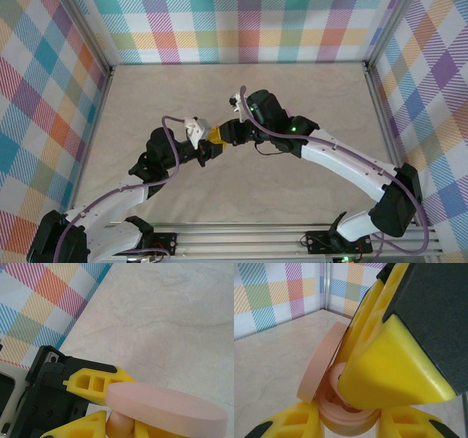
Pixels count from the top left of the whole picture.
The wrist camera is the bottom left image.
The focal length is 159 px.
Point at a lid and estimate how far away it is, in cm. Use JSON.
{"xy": [167, 410], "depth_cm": 6.1}
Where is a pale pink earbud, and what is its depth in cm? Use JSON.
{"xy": [119, 422], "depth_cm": 7.8}
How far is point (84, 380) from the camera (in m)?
0.118
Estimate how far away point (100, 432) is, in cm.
6.5
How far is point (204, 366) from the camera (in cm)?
30.2
